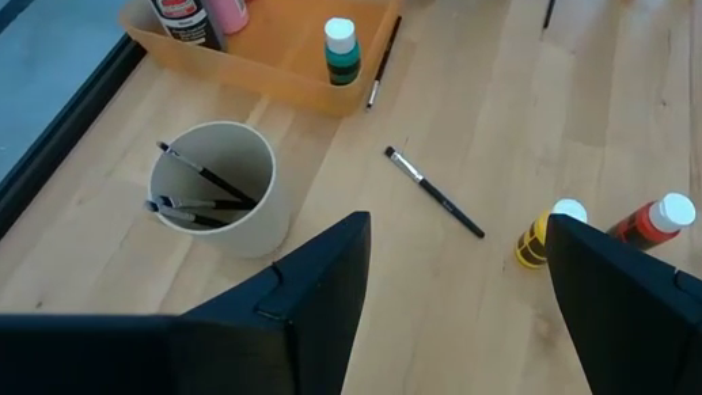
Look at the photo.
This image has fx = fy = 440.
Seen in the photo, is the grey cup located at column 212, row 192 positioned left or right of the loose paintbrush located at column 436, row 193?
=> left
Does pushing the gripper 30 cm ahead make its fingertips undershoot the grey cup located at column 212, row 192? (yes/no)
=> no
